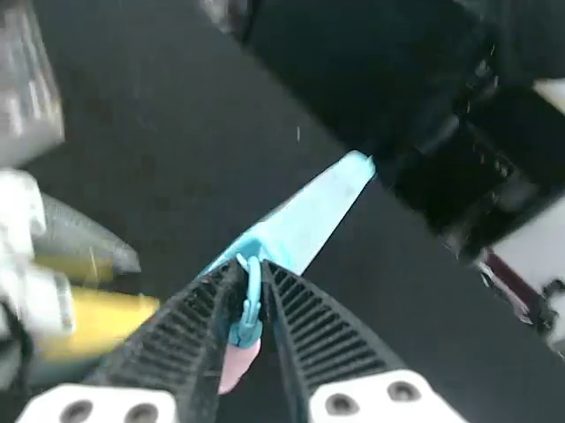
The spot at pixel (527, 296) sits 1705mm from the camera.
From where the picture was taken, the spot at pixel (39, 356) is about 150mm away.
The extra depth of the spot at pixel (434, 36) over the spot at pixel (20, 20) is 184mm.
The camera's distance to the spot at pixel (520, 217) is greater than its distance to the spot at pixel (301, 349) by 1472mm.
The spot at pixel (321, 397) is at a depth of 71mm.
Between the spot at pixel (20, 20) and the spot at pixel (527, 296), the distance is 1939mm.
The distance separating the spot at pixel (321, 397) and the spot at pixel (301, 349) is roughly 16mm.
